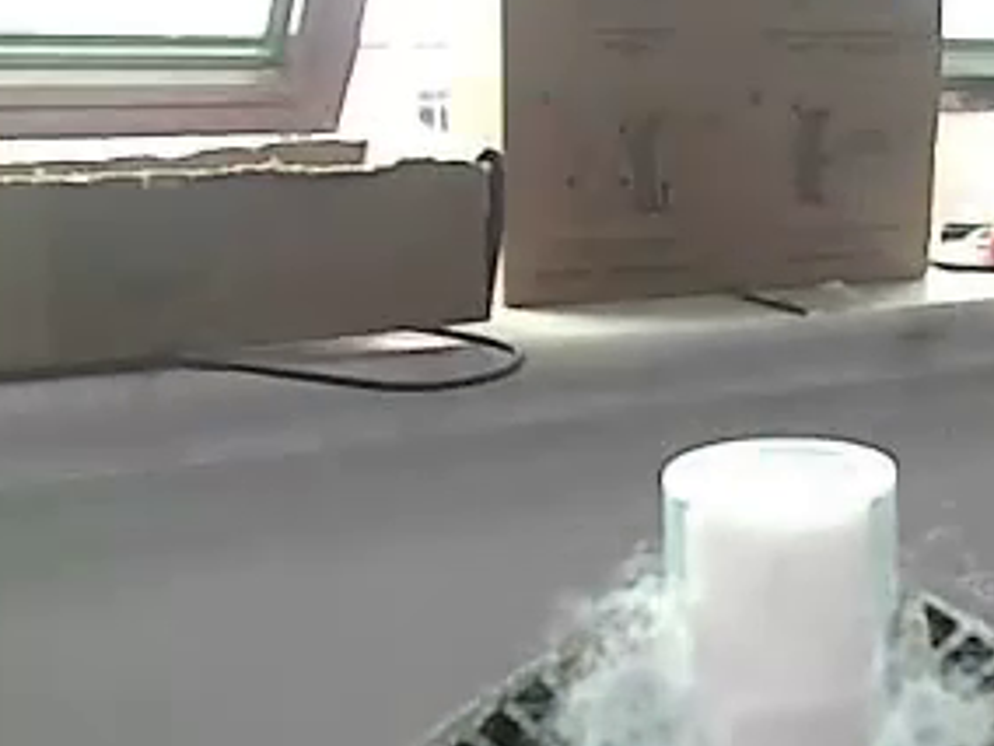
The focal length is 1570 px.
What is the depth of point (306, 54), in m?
1.01
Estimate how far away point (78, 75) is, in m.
0.98
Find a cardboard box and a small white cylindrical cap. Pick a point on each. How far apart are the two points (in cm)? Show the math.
Cardboard box: pixel (705, 47), depth ~ 59.4 cm
Small white cylindrical cap: pixel (782, 551), depth ~ 12.1 cm
Offset in the image plane ~ 14.8 cm
Depth offset = 59.4 - 12.1 = 47.3 cm
Total distance = sqrt(offset in the image plane**2 + depth offset**2) = sqrt(14.8**2 + 47.3**2) = 49.6 cm
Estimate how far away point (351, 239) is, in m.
0.47
